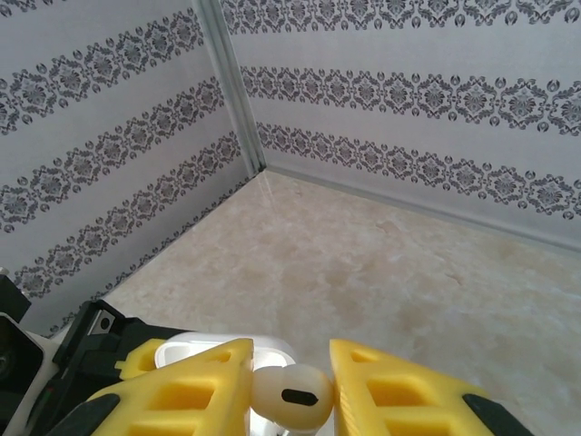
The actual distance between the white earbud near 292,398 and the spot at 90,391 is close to 12.9 centimeters.
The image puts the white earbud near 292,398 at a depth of 8.3 centimeters.
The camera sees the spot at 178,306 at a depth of 60.8 centimeters.
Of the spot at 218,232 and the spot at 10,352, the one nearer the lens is the spot at 10,352.
